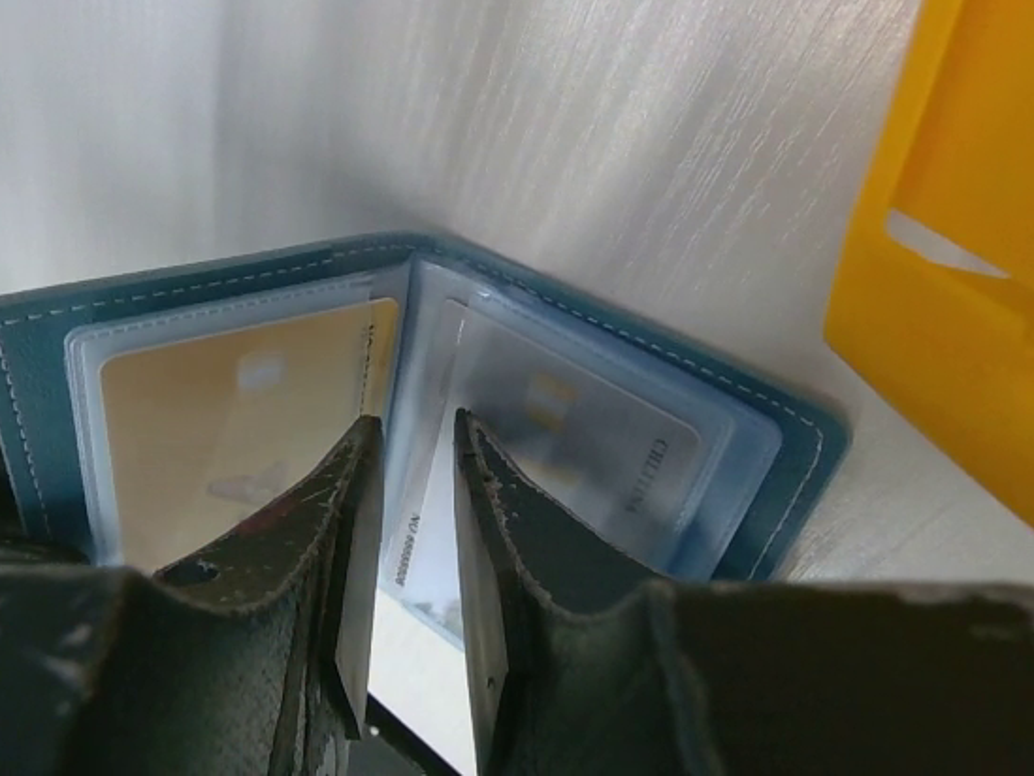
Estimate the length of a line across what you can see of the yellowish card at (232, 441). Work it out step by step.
Real size ≈ 5.6 cm
Opposite edges: (112, 467), (382, 409)
Size in the image = √((382 − 112)² + (467 − 409)²) = 276 px
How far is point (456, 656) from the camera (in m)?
0.199
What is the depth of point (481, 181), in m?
0.135
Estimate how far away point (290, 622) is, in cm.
5.5
